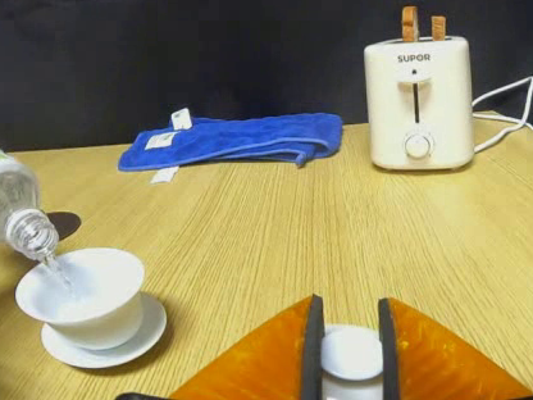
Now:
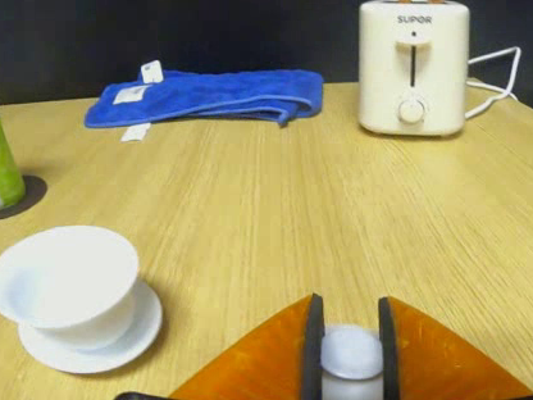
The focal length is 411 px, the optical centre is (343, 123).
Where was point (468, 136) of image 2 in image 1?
[477, 168]
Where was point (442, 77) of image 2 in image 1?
[445, 112]
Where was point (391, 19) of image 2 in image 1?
[392, 60]
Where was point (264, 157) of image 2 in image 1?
[280, 194]
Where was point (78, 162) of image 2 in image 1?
[108, 202]
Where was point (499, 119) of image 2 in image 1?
[512, 149]
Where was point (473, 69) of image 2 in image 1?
[487, 103]
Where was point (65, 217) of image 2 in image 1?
[92, 245]
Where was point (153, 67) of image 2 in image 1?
[182, 114]
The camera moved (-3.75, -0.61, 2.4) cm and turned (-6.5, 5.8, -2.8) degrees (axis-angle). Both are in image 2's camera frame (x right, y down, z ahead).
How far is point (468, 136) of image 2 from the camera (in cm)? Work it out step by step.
Same point in image 1: (477, 168)
Lens distortion: too large to triangulate
Estimated depth ≈ 48.4 cm
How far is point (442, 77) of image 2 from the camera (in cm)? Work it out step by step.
Same point in image 1: (445, 112)
Lens distortion: too large to triangulate
Estimated depth ≈ 44.8 cm
